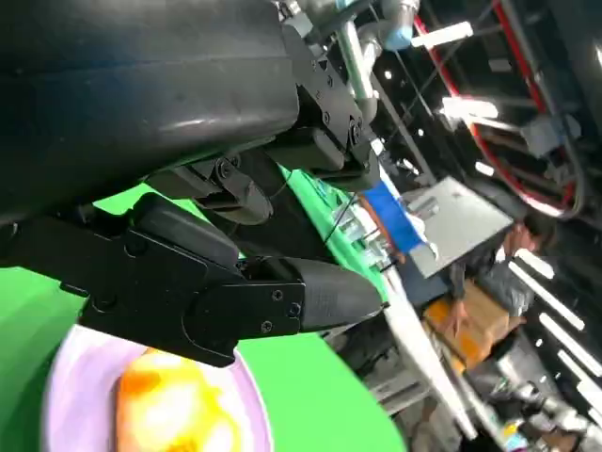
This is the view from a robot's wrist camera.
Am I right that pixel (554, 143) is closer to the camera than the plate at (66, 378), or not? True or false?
false

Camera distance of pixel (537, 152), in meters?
4.213 m

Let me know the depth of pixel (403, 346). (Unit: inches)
43.8 in

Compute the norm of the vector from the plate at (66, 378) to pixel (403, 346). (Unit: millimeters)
1034 mm

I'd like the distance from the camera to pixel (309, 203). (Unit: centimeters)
92.7 cm

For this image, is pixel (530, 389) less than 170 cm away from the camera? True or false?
false

